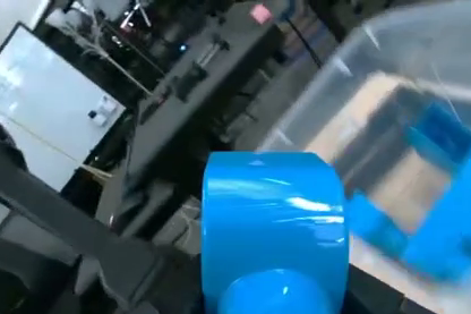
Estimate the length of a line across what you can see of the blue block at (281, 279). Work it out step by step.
True span: about 3.1 cm
Edge pixels: (201, 284), (346, 276)
Span in the image = sqrt((346 - 201)^2 + (284 - 276)^2) = 145 px
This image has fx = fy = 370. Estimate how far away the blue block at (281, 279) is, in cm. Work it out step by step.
Distance from the camera = focal length * true span / span in the image = 370 * 3.1 / 145 = 7.9 cm
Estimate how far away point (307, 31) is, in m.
3.057
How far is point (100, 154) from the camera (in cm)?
291.8
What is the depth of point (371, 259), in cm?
36.6
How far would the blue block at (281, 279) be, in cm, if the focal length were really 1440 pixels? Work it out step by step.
Distance from the camera = focal length * true span / span in the image = 1440 * 3.1 / 145 = 30.8 cm
